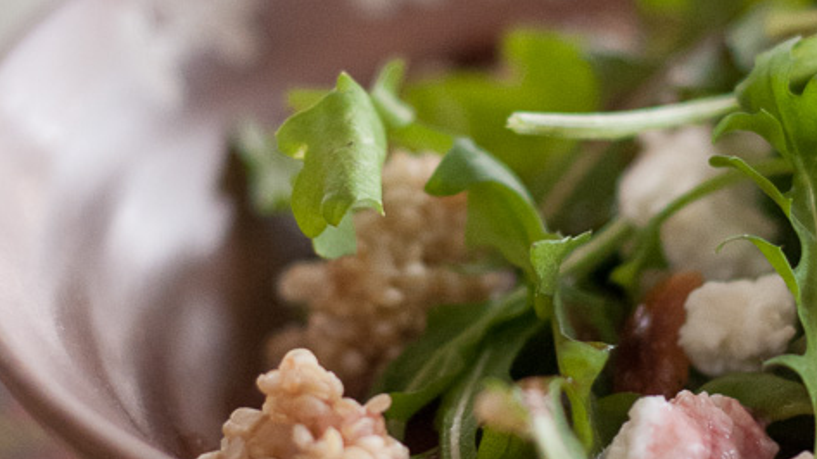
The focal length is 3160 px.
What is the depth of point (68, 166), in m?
0.398
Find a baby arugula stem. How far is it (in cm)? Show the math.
Location: (619, 119)
Edge pixels: (512, 128), (731, 107)
Size in the image = √((731 - 512)² + (128 - 107)²) = 220 px
Physical size ≈ 2.6 cm
Distance from the camera = focal length · physical size / size in the image = 3160 · 2.6 / 220 = 37.3 cm
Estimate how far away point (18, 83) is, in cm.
39.9
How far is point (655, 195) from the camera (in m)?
0.368
